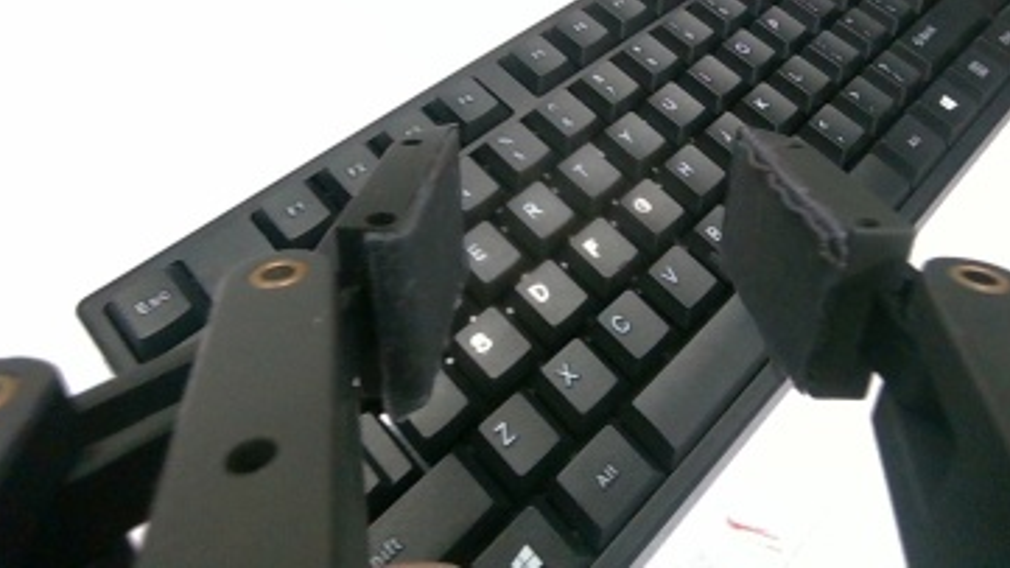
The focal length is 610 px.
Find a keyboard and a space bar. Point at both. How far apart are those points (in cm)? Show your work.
Keyboard: pixel (857, 20), depth ≈ 20.9 cm
Space bar: pixel (684, 398), depth ≈ 14.0 cm
Difference in the image plane ≈ 13.5 cm
Depth difference = 20.9 - 14.0 = 6.9 cm
Straight-line distance = √(difference in the image plane² + depth difference²) = √(13.5² + 6.9²) = 15.2 cm
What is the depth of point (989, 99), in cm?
20.1
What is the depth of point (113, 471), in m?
0.064
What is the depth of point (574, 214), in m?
0.161
